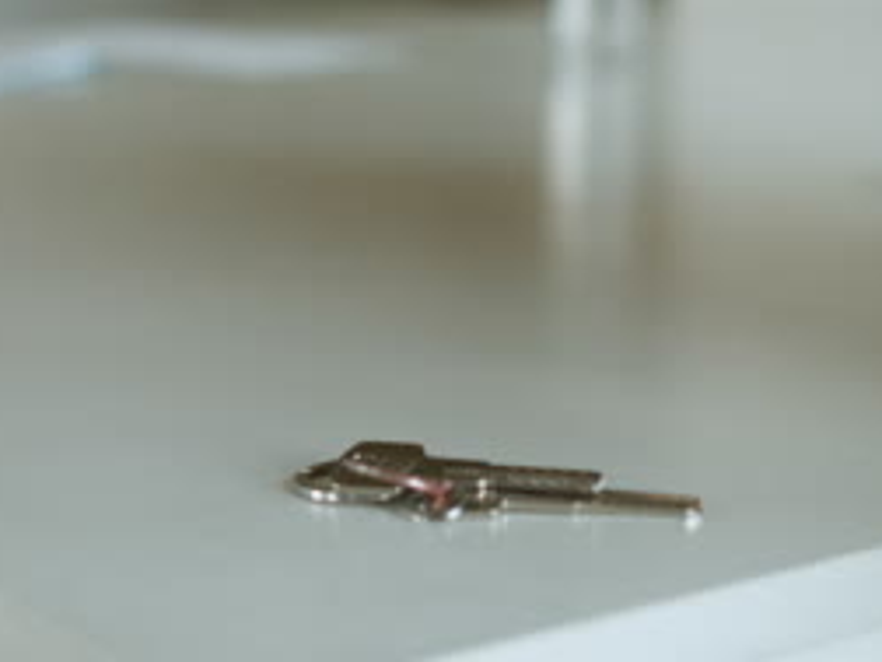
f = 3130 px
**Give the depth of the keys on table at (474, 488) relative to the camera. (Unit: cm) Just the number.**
61.5

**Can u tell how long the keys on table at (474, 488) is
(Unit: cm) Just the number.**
8.0

